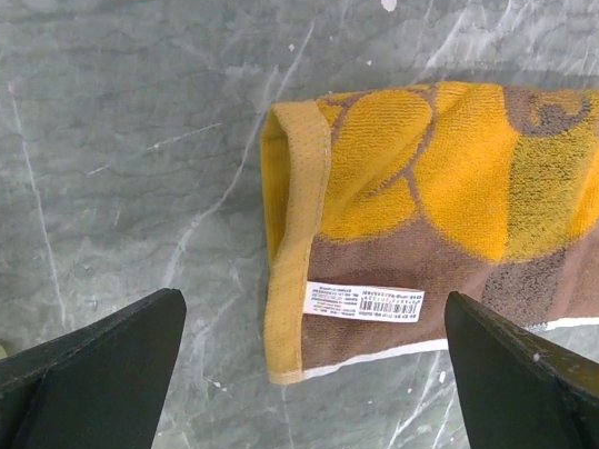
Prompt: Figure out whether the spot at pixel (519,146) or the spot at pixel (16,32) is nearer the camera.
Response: the spot at pixel (16,32)

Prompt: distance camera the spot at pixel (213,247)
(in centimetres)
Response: ~20.1cm

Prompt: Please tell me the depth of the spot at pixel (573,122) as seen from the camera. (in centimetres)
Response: ~21.3cm

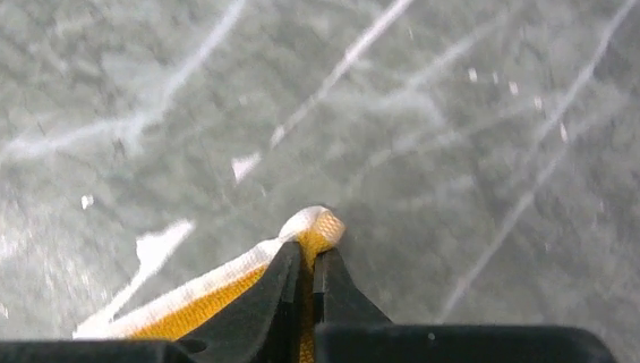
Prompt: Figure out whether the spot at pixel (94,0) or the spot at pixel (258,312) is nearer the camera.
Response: the spot at pixel (258,312)

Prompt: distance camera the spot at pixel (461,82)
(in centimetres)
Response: ~15.1cm

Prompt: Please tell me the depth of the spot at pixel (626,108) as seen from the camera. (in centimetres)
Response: ~15.0cm

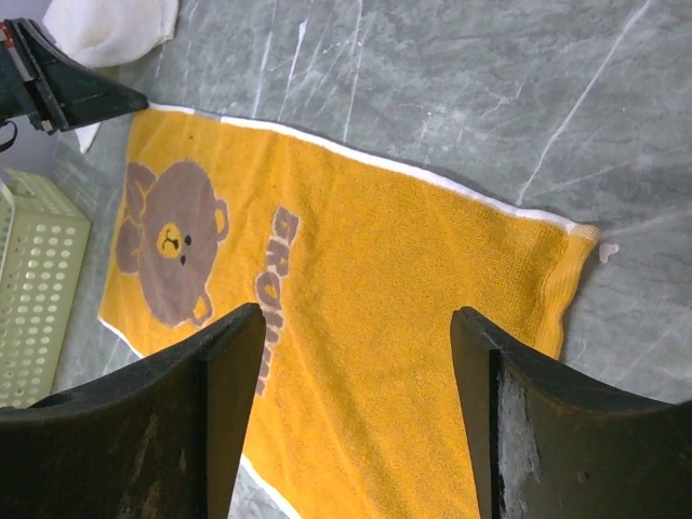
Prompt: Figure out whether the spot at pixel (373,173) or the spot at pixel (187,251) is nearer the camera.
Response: the spot at pixel (373,173)

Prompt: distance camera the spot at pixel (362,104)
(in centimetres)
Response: ~31.1cm

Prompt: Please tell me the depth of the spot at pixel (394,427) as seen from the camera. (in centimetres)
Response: ~27.5cm

